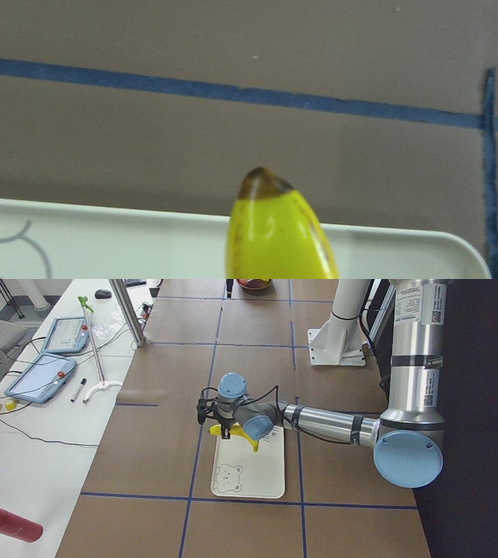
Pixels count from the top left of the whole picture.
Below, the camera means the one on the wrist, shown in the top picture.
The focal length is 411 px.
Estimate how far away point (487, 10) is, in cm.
28.8
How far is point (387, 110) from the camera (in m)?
0.27
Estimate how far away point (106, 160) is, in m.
0.23
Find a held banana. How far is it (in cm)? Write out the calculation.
Position in the image: (283, 259)
Edge pixels: (228, 238), (327, 238)
Apparent size = 327 - 228 = 99 px
Real size ≈ 3.5 cm
Distance from the camera = focal length × real size / apparent size = 411 × 3.5 / 99 = 14.5 cm
